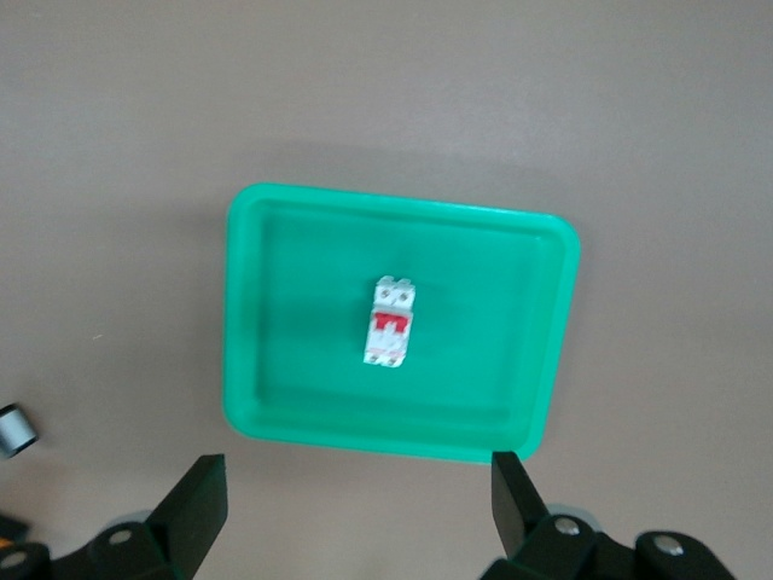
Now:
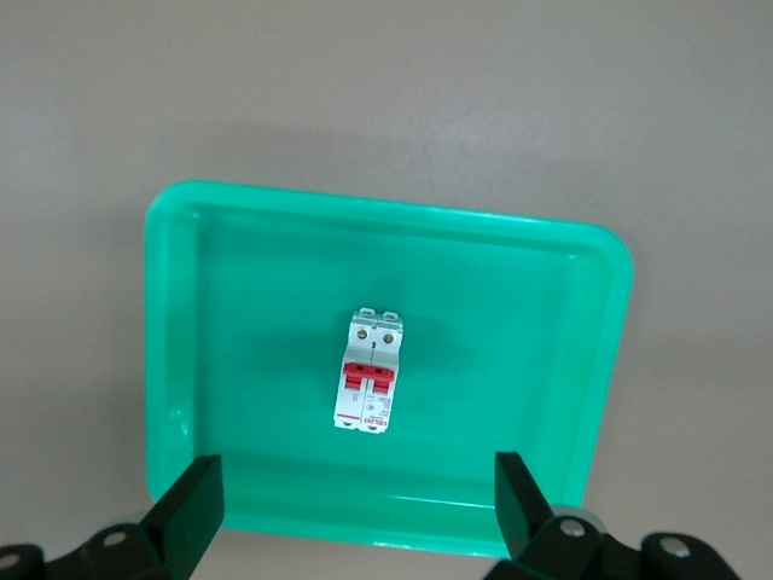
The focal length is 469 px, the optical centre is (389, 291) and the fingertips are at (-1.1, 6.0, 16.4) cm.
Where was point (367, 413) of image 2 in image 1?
[389, 348]
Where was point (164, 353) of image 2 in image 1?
[239, 309]
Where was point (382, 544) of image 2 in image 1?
[399, 454]
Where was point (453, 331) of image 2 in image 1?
[451, 293]
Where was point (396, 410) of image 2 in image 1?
[409, 352]
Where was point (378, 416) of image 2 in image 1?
[397, 350]
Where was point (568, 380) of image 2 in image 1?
[534, 331]
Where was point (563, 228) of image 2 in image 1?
[530, 217]
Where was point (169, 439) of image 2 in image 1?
[240, 376]
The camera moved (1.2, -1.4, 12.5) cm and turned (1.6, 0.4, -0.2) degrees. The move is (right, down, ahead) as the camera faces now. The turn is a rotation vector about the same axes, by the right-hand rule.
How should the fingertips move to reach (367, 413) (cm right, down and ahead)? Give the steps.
In image 1: (389, 348)
Lens distortion: small
Corrected for the turn = (389, 348) rotated by (-1.6, -0.4, 0.2) degrees = (385, 361)
Disparity in y = 361 − 413 = -52 px
Pixels from centre = 361 − 291 = 70 px
Depth = (focal length × move down − pixels from centre × move ahead) ÷ disparity = (469 × (-1.4) − 70 × 12.5) ÷ (-52) = (-656.6 − 875) ÷ (-52) = -1531.6 ÷ (-52) = 29.5 cm
Right of the camera = (x − centre x) × depth ÷ focal length = (367 − 389) × 29.5 ÷ 469 = -1.4 cm
Down from the camera = (y − centre y) × depth ÷ focal length = (413 − 291) × 29.5 ÷ 469 = 7.7 cm
Offset = (right, down, depth) − fingertips = (-1.4, 7.7, 29.5) − (-1.1, 6.0, 16.4) = (-0.3, 1.7, 13.1) cm
Would closing now pinch that exact spot? no
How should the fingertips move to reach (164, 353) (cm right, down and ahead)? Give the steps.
In image 1: (239, 309)
Lens distortion: small
Corrected for the turn = (239, 309) rotated by (-1.6, -0.4, 0.2) degrees = (235, 322)
Disparity in x = 235 − 164 = 71 px
Pixels from centre = 235 − 389 = -154 px
Depth = (focal length × move right − pixels from centre × move ahead) ÷ disparity = (469 × 1.2 − (-154) × 12.5) ÷ 71 = (562.8 − (-1925)) ÷ 71 = 2487.8 ÷ 71 = 35.0 cm
Right of the camera = (x − centre x) × depth ÷ focal length = (164 − 389) × 35.0 ÷ 469 = -16.8 cm
Down from the camera = (y − centre y) × depth ÷ focal length = (353 − 291) × 35.0 ÷ 469 = 4.6 cm
Offset = (right, down, depth) − fingertips = (-16.8, 4.6, 35.0) − (-1.1, 6.0, 16.4) = (-15.7, -1.4, 18.6) cm
Would closing now pinch that exact spot? no
